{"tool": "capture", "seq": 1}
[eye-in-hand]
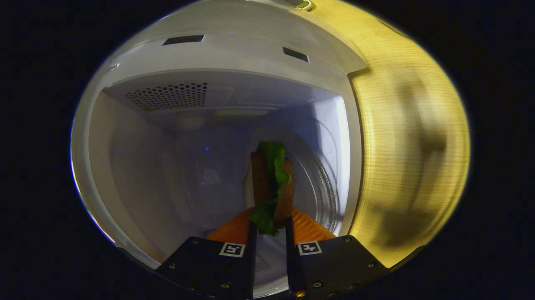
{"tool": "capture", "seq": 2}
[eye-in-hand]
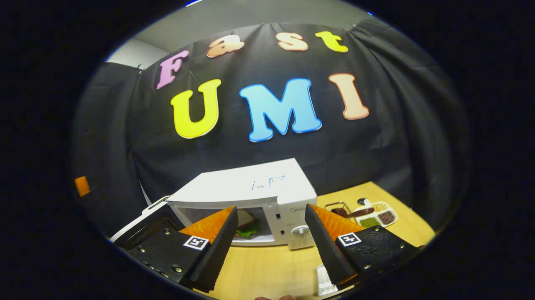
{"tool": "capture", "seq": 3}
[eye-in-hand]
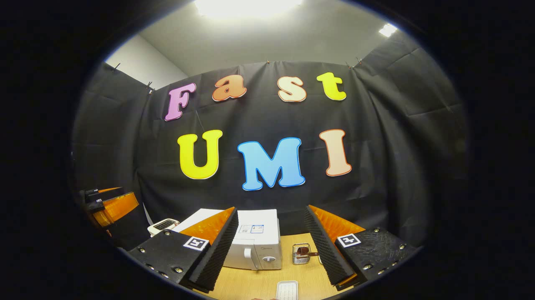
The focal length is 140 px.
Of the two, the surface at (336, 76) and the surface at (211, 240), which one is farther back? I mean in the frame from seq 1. The surface at (336, 76)
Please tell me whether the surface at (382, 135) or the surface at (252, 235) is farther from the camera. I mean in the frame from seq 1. The surface at (382, 135)
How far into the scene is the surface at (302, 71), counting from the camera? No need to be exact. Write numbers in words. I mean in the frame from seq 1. Sixty-nine millimetres
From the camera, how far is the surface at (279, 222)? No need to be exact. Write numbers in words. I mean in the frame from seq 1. Ninety-nine millimetres
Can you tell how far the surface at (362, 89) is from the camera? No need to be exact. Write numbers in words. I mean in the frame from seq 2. Five hundred thirty-eight millimetres
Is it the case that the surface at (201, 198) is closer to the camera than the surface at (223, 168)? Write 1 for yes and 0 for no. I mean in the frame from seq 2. 1
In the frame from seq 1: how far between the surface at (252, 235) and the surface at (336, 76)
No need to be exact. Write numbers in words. One hundred sixty millimetres
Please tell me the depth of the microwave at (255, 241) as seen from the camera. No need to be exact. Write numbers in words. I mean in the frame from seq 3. Three hundred forty-four millimetres
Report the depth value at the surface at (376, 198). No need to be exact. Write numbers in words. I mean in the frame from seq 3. Six hundred fourteen millimetres
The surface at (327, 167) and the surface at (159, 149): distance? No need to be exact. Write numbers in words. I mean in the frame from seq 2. Nine hundred twenty-nine millimetres
